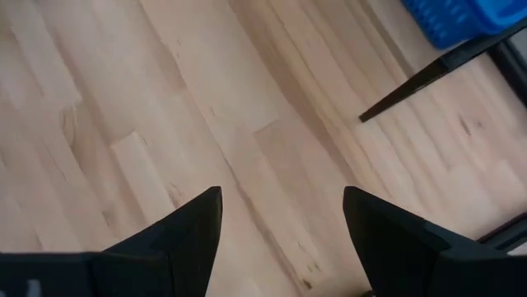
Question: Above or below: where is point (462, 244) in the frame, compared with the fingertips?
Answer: below

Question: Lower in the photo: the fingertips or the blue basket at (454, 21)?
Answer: the fingertips

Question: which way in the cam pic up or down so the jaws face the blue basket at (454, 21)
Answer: up

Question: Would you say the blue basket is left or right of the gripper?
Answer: right

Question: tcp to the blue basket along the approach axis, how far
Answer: 4.4 in

